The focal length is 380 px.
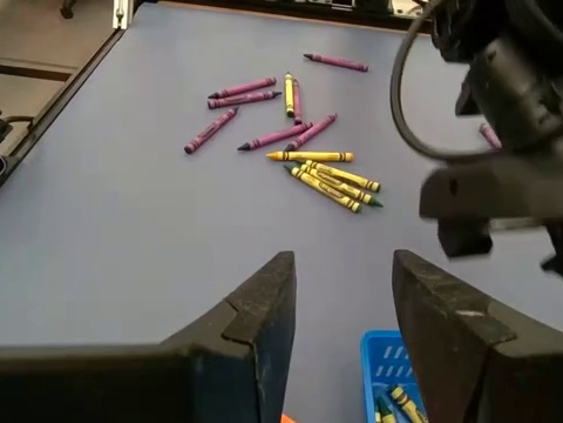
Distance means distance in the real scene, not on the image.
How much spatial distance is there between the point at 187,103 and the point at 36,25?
2316 millimetres

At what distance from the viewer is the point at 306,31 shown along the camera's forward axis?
1.934ft

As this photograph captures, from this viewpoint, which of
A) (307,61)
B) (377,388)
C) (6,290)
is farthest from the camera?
(307,61)

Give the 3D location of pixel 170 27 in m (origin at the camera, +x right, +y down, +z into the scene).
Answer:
(-0.163, -0.273, 0.575)

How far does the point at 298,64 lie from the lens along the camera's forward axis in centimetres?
52.7

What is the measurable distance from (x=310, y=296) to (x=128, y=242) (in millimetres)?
160

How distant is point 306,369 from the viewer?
26.9 cm

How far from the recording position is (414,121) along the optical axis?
456 mm

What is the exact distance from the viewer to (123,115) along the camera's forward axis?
1.437ft

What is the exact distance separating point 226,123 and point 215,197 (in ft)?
0.367

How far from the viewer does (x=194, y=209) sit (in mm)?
356

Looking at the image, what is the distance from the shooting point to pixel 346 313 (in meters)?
0.296

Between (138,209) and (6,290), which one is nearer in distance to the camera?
(6,290)

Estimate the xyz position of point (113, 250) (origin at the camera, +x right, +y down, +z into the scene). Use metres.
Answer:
(-0.138, 0.032, 0.325)

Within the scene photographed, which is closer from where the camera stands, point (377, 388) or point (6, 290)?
point (377, 388)

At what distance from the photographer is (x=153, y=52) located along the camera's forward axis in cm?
52.8

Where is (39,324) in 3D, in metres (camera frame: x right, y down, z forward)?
(-0.173, 0.081, 0.284)

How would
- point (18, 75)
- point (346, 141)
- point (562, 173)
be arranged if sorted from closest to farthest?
point (562, 173)
point (346, 141)
point (18, 75)

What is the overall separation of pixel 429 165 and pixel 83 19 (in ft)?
8.208

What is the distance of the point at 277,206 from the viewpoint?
14.23 inches

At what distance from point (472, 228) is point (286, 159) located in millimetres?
256

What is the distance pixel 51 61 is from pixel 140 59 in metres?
1.817

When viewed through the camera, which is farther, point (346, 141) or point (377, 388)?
point (346, 141)
